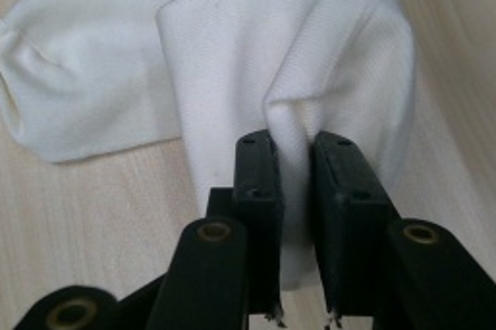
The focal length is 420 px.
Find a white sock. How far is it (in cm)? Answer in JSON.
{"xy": [286, 39], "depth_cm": 10.3}
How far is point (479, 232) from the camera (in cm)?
15.9
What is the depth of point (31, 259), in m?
0.17
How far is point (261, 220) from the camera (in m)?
0.07
